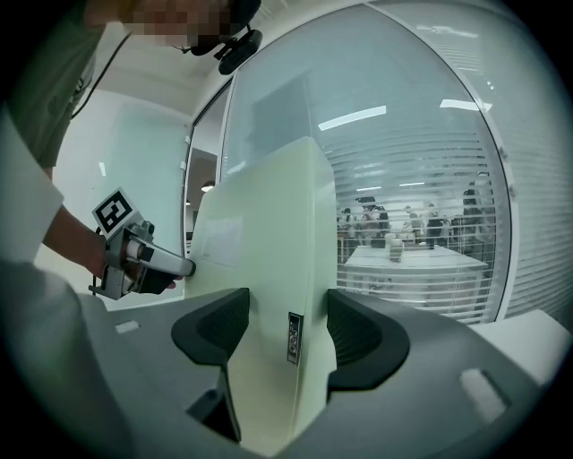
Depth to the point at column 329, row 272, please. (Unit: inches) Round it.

4 inches.

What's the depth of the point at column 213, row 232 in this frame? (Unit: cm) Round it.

14 centimeters.

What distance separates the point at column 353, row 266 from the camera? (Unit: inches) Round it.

13 inches.

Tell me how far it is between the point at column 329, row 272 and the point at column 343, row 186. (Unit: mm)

315 millimeters.

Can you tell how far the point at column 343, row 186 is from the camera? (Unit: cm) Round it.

35 centimeters.

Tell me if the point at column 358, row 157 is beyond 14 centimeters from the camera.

Yes.

